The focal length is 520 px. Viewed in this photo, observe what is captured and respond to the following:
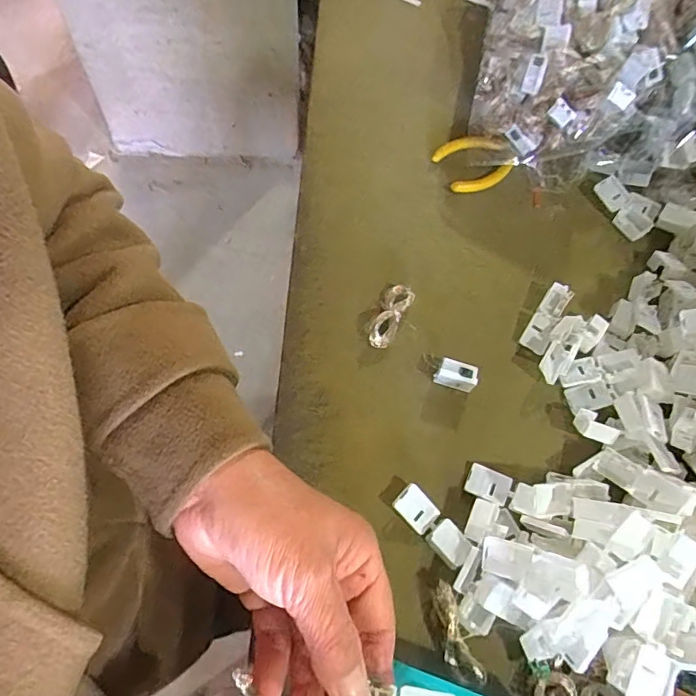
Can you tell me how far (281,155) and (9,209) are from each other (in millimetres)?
1149

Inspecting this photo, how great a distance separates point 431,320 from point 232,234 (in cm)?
93.5

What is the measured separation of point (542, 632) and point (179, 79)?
1130mm

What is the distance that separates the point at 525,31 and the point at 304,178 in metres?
0.200

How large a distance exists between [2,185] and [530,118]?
34.7 centimetres

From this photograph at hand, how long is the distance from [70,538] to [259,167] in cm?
117.5

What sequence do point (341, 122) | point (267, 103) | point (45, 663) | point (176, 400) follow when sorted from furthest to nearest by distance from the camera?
point (267, 103) → point (341, 122) → point (176, 400) → point (45, 663)

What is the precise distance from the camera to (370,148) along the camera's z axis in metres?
0.435

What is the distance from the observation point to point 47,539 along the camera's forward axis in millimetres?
188

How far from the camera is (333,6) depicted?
0.498m

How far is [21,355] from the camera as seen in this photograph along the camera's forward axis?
0.177 m

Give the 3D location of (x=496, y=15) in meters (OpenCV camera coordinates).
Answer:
(0.121, -0.271, 0.421)

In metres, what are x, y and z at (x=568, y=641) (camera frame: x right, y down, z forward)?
(0.115, 0.153, 0.269)

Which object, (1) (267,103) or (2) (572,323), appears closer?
(2) (572,323)

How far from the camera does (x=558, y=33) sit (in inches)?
14.85

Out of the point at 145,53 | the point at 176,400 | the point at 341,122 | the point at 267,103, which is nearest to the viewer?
the point at 176,400

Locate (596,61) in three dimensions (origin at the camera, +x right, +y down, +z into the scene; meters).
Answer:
(0.180, -0.208, 0.375)

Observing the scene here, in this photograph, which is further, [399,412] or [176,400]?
[399,412]

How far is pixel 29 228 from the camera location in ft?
0.582

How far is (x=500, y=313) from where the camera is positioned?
0.380 metres

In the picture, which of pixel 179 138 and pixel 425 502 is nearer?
pixel 425 502

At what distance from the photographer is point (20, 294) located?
175 millimetres

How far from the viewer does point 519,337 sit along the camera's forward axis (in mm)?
372
